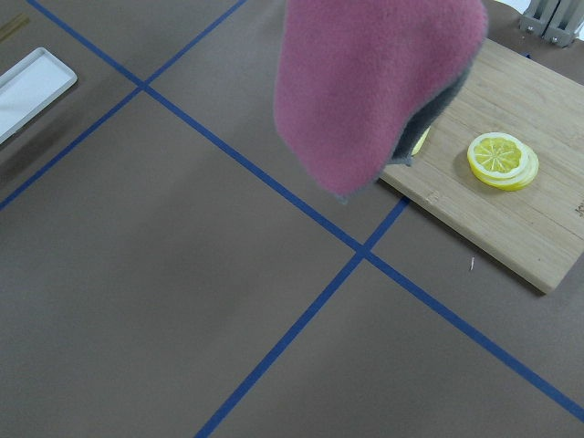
Query: Would you say the surface at (392, 328) sits under 7.6 inches away from the camera? Answer yes or no.
Result: No
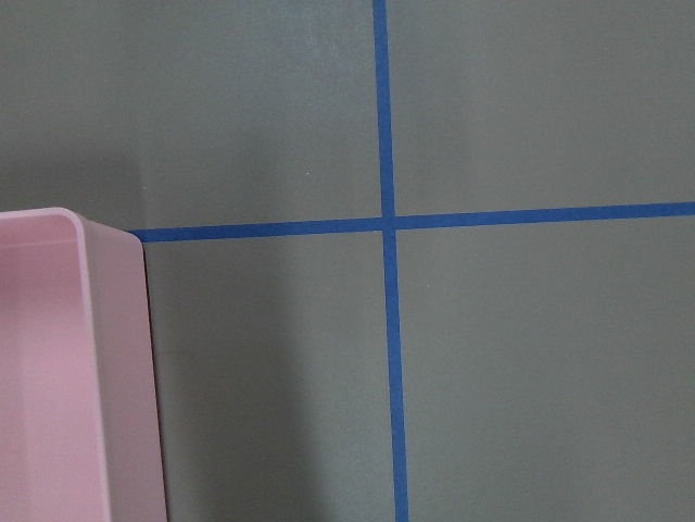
Query: Would you say the surface at (642, 423) sits under 30 inches away from the camera? Answer yes or no.
Result: Yes
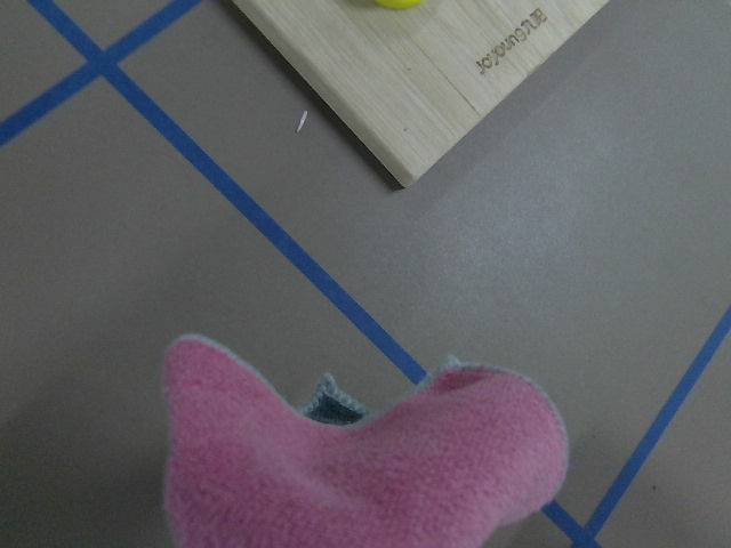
Query: Would you say the surface at (166, 118) sits under 7 inches away from the camera? Answer yes or no.
Result: No
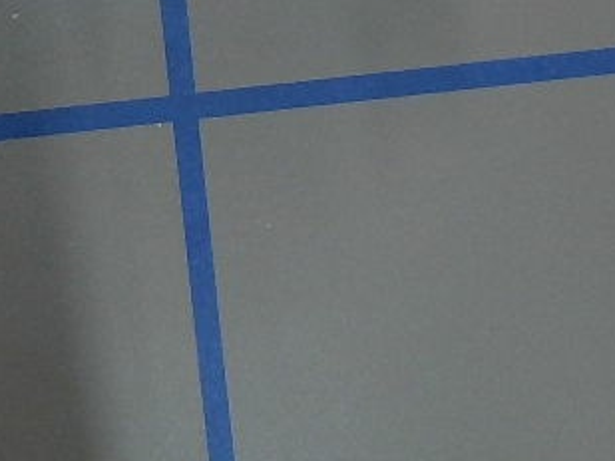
Query: Would you say the surface at (22, 4) sits under 6 inches away from the camera? Answer yes or no.
Result: No
